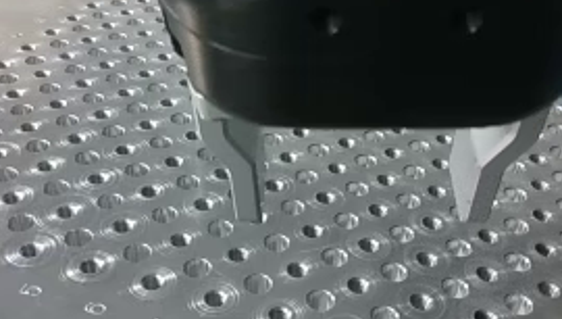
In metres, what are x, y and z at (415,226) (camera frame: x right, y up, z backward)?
(0.048, -0.024, -0.223)

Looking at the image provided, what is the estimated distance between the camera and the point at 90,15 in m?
0.35

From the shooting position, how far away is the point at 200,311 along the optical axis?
185 millimetres

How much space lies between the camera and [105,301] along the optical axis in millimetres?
185

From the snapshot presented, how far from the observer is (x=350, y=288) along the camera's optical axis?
19.8cm

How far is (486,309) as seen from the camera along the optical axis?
7.58 inches

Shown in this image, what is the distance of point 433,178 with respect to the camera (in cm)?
24.8

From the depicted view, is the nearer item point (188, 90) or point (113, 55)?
point (188, 90)

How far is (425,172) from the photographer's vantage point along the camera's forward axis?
0.827 ft

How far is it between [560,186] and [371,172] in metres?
0.08

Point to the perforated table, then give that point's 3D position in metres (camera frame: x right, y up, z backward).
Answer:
(23, 165), at (-0.093, -0.002, -0.235)

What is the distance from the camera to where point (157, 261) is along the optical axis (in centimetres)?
20.0

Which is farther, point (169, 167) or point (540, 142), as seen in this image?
point (540, 142)

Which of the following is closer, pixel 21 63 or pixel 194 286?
pixel 194 286

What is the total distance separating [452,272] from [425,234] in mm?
19

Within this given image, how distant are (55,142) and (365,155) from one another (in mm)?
122

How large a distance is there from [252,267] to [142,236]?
38 millimetres

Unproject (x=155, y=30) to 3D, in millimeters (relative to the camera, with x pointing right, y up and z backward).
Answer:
(-66, 68, -341)
